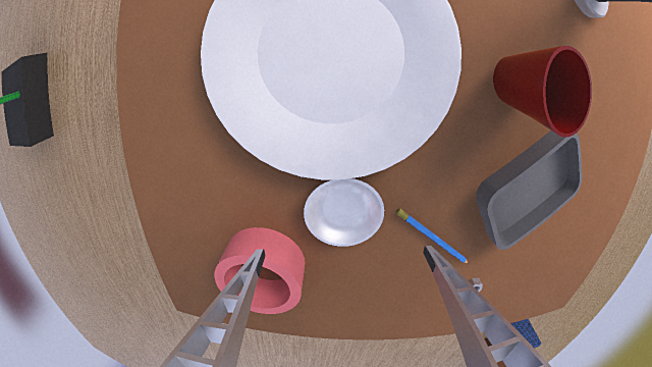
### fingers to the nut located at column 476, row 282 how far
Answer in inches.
11.0 in

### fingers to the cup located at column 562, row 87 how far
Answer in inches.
9.6 in

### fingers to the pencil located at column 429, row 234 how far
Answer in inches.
6.3 in

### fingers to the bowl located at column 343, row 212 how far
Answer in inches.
4.4 in

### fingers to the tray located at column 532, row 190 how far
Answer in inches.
10.7 in

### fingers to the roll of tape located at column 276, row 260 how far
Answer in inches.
4.6 in

